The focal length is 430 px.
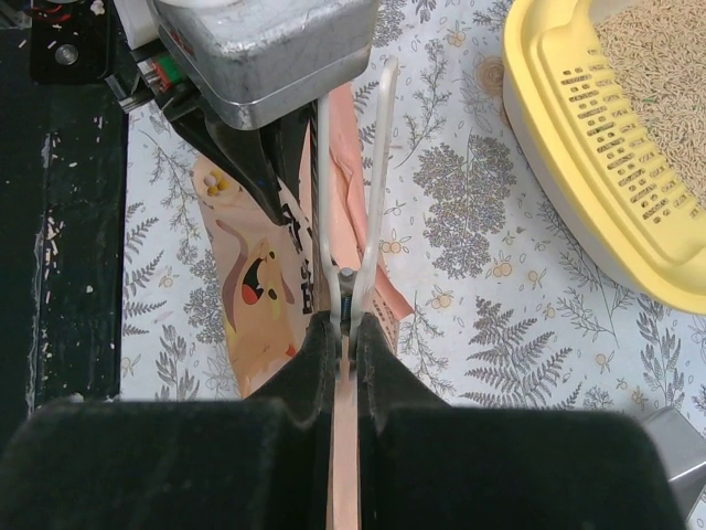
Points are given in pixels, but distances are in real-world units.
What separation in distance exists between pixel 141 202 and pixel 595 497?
40.2 cm

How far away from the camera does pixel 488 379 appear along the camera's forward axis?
356 mm

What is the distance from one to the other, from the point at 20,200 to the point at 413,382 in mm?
420

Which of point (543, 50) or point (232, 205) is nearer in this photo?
point (232, 205)

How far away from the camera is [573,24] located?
0.974ft

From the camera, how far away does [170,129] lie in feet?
1.250

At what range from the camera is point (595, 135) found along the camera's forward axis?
11.43 inches

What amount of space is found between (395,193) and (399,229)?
3.2 cm

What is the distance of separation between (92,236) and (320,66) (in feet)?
1.130

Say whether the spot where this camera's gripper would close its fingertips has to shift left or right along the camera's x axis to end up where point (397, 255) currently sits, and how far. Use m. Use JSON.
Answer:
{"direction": "right", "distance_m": 0.039}

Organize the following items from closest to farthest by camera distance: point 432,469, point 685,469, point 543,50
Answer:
point 432,469 → point 543,50 → point 685,469

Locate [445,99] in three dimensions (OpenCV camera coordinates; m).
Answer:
(0.083, -0.154, 0.392)

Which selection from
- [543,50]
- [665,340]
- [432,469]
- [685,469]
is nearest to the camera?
[432,469]

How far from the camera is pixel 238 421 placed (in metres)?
0.034

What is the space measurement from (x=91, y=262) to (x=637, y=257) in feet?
1.383

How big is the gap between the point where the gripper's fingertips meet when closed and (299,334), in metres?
0.099

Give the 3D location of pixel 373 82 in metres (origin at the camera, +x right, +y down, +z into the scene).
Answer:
(0.018, -0.171, 0.393)

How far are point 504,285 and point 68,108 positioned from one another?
1.366 feet

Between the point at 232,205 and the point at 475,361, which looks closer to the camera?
the point at 232,205

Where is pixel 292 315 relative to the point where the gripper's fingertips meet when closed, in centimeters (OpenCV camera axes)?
(-3.3, 0.7, 9.9)

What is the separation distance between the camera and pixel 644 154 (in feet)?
0.972

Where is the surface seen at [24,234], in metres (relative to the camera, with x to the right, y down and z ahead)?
(-0.281, -0.030, 0.366)

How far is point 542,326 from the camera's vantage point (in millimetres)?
363

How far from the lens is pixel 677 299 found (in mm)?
285

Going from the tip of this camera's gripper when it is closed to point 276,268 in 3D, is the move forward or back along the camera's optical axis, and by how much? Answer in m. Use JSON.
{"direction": "forward", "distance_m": 0.118}

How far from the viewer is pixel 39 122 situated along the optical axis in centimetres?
38.2

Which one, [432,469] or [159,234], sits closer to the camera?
[432,469]
